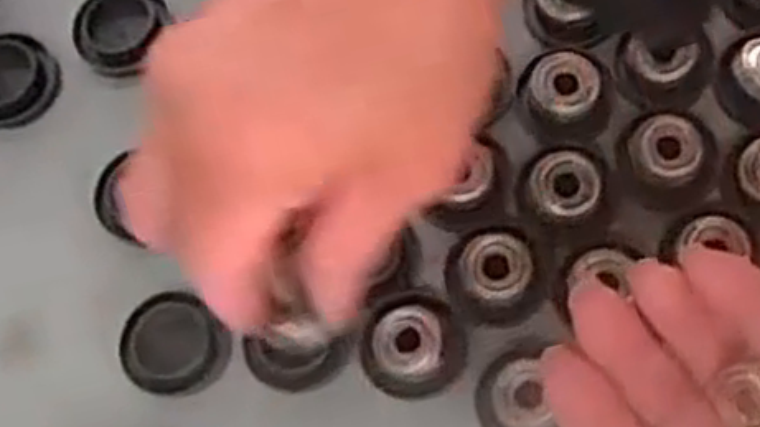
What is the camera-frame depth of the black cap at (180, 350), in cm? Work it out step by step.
Opposite edges: (118, 344), (229, 344)
Actual size parallel to the image plane ≈ 3.4 cm
Size in the image = 229 − 118 = 111 px
Focal length ≈ 1160 px
Depth = focal length × actual size / size in the image = 1160 × 3.4 / 111 = 35.5 cm
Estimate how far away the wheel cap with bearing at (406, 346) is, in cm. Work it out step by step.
Opposite edges: (359, 346), (467, 346)
Actual size parallel to the image plane ≈ 3.2 cm
Size in the image = 467 − 359 = 108 px
Depth = focal length × actual size / size in the image = 1160 × 3.2 / 108 = 34.4 cm
